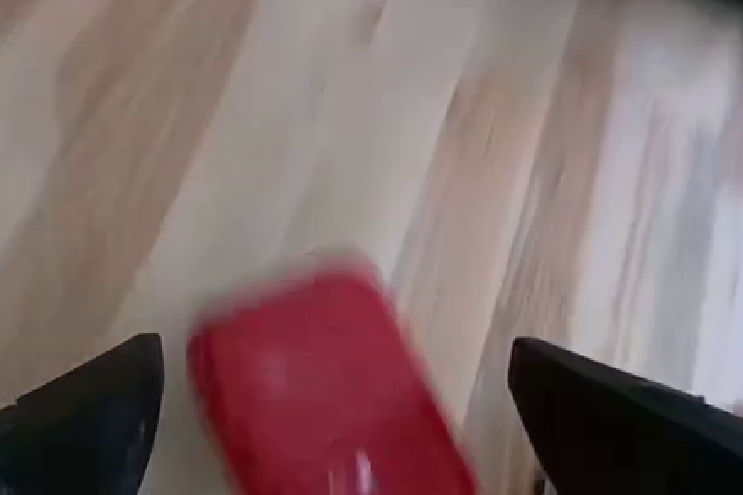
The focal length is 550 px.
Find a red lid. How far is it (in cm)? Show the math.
Location: (328, 413)
Opposite edges: (232, 471), (424, 380)
Size in the image = sqrt((424 - 232)^2 + (471 - 380)^2) = 212 px
True size ≈ 4.6 cm
Depth = focal length * true size / size in the image = 550 * 4.6 / 212 = 11.9 cm
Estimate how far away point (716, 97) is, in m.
0.277
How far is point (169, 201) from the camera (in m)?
0.212
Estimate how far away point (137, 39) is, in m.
0.232
